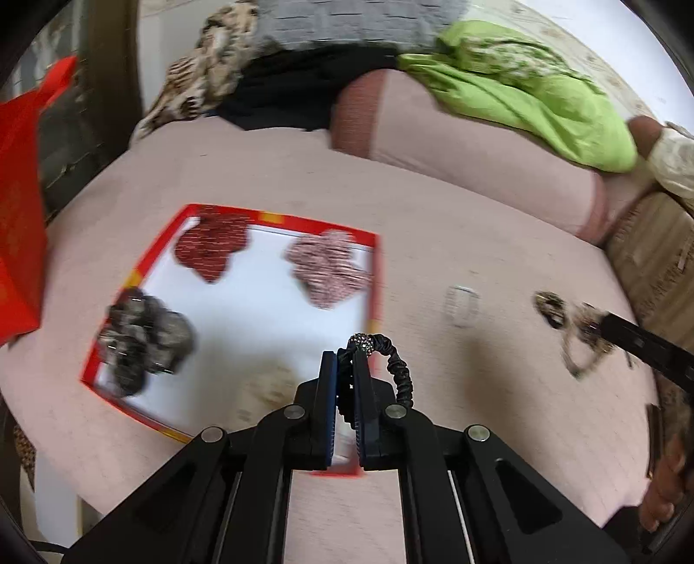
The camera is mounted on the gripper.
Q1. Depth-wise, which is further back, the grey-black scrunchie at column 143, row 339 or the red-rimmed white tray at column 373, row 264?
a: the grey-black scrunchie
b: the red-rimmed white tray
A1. b

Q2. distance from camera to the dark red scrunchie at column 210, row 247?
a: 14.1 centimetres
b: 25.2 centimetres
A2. b

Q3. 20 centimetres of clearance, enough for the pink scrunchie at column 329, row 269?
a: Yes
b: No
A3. a

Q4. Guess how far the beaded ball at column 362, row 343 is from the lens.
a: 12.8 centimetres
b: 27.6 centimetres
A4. a

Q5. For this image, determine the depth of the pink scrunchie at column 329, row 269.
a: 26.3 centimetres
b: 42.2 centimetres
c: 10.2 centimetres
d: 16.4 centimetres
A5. a

